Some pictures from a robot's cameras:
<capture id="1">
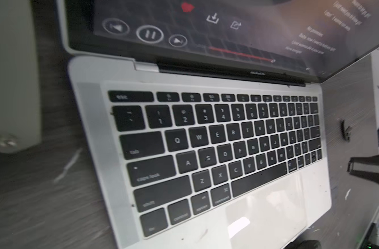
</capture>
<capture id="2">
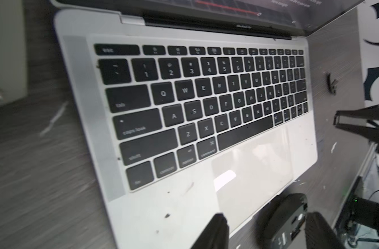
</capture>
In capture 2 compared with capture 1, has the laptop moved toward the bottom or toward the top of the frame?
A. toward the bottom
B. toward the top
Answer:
B. toward the top
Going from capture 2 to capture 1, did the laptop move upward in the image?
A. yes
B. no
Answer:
B. no
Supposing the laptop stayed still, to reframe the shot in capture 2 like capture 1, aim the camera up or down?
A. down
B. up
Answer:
B. up
